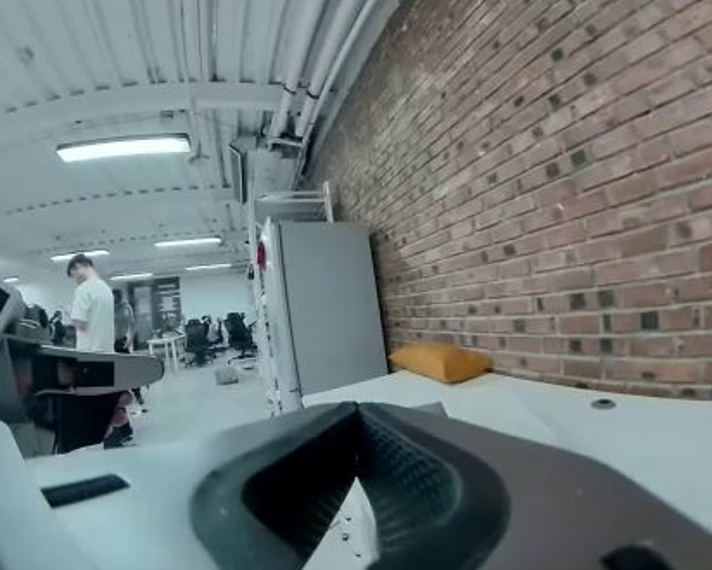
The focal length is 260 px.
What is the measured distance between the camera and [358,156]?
1.55 metres

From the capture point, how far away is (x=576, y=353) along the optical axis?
557 mm

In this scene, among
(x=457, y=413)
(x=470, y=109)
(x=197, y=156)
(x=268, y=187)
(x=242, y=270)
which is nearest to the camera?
(x=457, y=413)

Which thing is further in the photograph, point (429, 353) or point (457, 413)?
point (429, 353)

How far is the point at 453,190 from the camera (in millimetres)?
903

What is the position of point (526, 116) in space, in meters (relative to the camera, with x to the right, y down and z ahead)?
(0.486, -0.479, 0.587)

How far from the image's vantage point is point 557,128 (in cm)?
51.7

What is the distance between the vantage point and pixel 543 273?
0.64 meters

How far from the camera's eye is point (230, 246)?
168.09 inches

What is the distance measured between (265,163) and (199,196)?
5.186 ft

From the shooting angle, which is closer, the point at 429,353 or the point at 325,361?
the point at 429,353

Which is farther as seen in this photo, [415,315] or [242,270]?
[242,270]

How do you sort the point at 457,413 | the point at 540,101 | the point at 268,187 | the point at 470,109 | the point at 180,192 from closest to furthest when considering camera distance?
the point at 457,413, the point at 540,101, the point at 470,109, the point at 268,187, the point at 180,192

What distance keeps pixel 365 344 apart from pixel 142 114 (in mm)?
2660

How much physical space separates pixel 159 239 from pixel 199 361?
2341 millimetres

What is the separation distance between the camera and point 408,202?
116.5 cm

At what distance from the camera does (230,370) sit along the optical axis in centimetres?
379.8

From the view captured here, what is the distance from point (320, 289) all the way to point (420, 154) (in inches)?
30.56

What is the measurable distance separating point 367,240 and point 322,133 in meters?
1.38

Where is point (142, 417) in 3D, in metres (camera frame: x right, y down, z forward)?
(-2.505, 1.568, 2.375)

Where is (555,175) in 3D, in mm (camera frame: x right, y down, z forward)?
(523, -286, 555)

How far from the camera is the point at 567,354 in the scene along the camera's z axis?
0.58 metres

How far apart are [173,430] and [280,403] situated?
1564 mm
